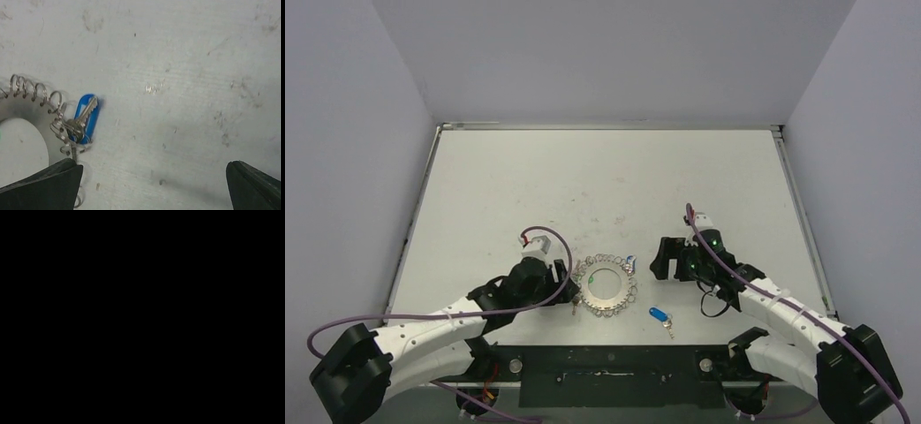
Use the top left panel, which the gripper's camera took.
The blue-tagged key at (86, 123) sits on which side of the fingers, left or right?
Left
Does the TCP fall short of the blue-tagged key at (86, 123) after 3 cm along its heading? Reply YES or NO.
YES
